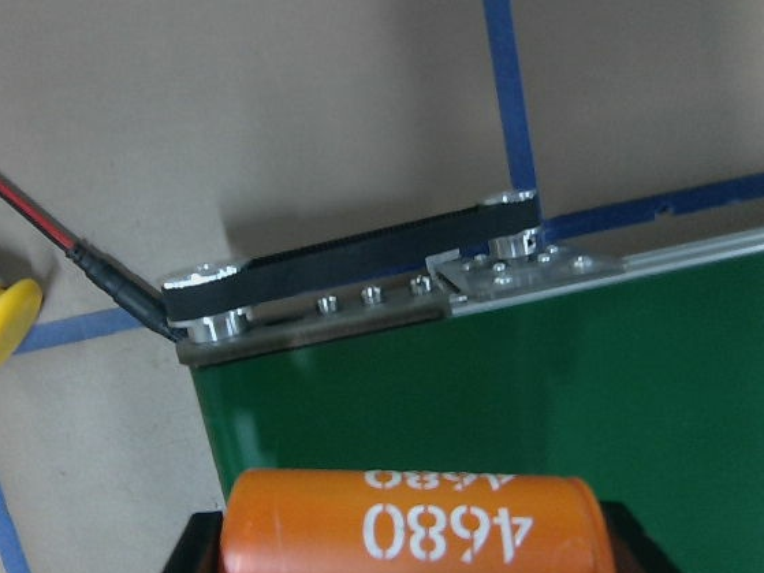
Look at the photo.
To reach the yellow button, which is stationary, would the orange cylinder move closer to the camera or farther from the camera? farther
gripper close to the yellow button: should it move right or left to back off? right
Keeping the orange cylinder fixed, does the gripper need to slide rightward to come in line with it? nope
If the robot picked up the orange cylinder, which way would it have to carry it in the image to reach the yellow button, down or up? up
